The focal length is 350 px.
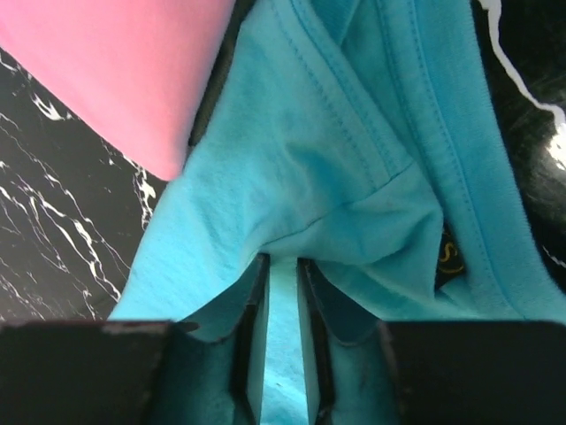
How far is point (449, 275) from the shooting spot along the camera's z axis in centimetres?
11.1

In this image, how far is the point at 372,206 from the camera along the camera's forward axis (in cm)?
11.2

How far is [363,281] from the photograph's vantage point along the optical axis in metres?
0.132

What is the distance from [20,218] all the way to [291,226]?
296 mm

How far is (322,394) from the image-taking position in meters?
0.061

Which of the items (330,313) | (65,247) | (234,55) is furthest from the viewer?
(65,247)

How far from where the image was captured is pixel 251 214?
14.5 centimetres

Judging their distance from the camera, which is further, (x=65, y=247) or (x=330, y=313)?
(x=65, y=247)

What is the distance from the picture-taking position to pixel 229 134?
0.428 ft

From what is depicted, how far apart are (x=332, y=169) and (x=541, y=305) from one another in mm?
73

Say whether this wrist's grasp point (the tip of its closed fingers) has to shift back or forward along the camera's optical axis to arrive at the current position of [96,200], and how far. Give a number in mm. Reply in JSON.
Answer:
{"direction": "forward", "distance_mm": 76}

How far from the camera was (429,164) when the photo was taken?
0.338ft

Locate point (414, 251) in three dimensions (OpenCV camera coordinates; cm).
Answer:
(4.1, 1.1, 11.1)

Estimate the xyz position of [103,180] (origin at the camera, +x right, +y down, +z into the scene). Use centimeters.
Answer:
(-11.3, -2.2, 21.2)

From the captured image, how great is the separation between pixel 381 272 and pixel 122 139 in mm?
110

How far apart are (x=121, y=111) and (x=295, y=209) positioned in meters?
0.072

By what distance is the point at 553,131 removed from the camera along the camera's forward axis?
0.091 m

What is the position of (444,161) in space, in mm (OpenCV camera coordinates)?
(46, -16, 100)

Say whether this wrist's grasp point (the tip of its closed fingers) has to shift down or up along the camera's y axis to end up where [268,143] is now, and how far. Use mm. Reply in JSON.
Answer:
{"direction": "up", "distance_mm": 45}

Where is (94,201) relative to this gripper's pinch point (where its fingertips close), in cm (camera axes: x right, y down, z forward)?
(-12.6, -2.9, 7.9)

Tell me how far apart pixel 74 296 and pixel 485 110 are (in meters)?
0.348

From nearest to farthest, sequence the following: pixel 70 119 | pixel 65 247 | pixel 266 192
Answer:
pixel 266 192 < pixel 70 119 < pixel 65 247

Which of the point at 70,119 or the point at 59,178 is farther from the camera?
the point at 59,178

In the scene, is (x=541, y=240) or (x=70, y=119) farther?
(x=70, y=119)

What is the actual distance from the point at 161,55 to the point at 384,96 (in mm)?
67

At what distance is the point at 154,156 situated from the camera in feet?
0.430

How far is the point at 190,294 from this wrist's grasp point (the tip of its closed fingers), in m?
0.078
